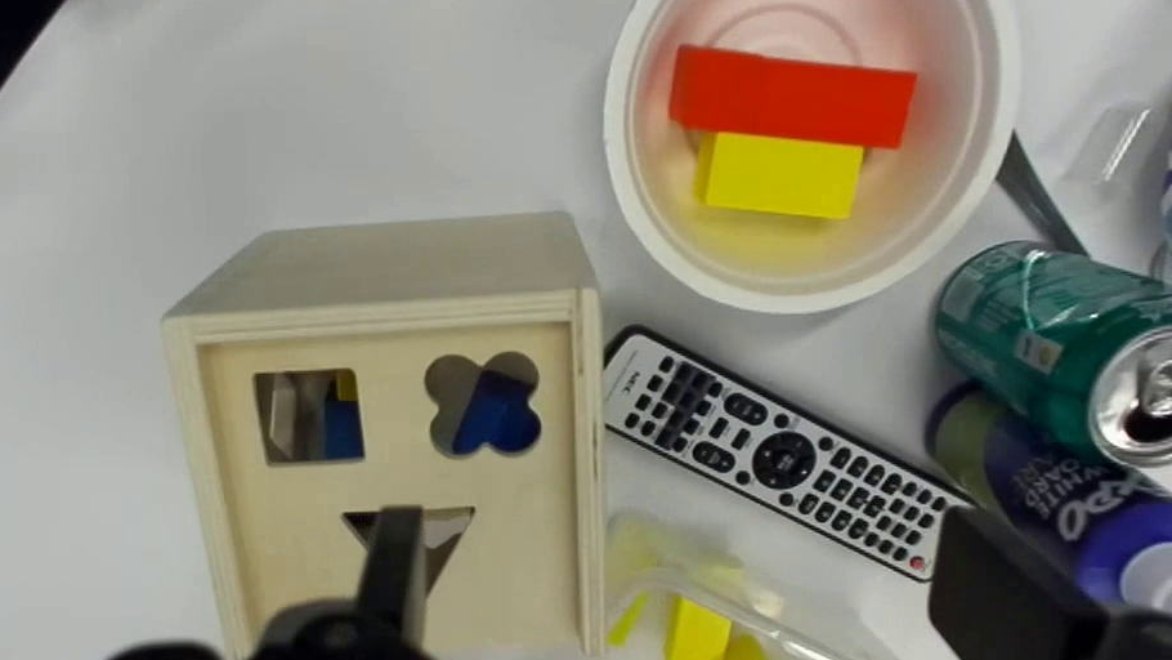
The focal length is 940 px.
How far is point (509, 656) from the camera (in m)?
0.524
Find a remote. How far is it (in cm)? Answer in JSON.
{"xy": [782, 458], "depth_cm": 46.5}
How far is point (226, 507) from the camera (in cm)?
33.9
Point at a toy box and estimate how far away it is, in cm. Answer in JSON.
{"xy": [274, 536], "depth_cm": 35.4}
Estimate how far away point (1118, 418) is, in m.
0.347
